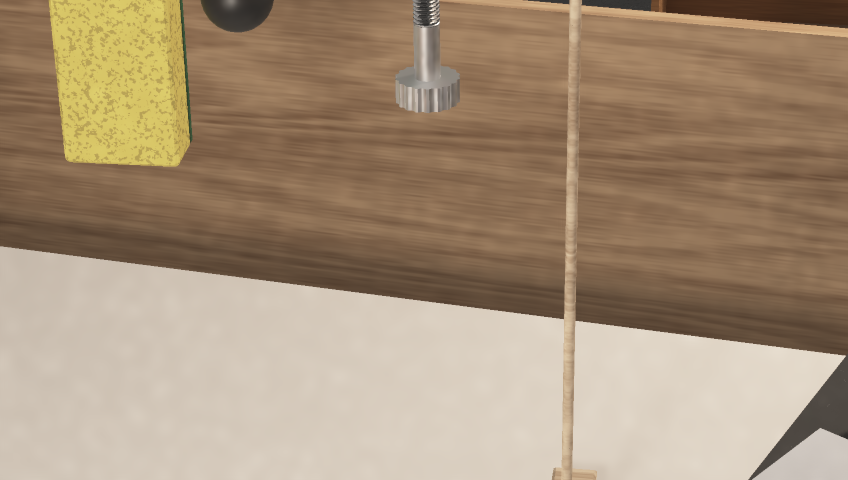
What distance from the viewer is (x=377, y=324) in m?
1.558

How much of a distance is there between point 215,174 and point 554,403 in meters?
0.537

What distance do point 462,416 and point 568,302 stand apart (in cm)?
26.1

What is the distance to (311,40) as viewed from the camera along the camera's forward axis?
1767 millimetres

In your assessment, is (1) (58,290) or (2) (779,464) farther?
(1) (58,290)

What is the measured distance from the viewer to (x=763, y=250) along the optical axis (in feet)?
5.685

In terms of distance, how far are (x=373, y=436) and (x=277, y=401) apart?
0.288ft

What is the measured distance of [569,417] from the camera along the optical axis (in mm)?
1239

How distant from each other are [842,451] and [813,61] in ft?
1.576

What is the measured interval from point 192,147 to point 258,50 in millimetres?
128

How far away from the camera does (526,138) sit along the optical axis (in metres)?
1.750

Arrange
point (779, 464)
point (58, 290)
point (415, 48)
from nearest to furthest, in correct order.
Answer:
point (415, 48)
point (779, 464)
point (58, 290)

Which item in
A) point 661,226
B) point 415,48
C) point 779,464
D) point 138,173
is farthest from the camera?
point 138,173

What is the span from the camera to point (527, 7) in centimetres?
169.6

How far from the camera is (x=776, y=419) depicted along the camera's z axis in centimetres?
142.6

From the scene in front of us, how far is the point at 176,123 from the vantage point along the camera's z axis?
1188 mm

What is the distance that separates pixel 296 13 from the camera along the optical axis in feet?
5.771

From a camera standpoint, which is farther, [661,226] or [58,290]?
[661,226]

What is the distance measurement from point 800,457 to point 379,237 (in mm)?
668

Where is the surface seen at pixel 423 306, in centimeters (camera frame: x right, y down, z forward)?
(0.0, 5.4, 158.3)

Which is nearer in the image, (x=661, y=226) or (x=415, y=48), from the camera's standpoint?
(x=415, y=48)

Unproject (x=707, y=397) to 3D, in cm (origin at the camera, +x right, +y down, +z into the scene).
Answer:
(21.0, 11.7, 145.4)

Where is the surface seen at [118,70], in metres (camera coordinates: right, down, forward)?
(-0.183, -0.101, 1.174)
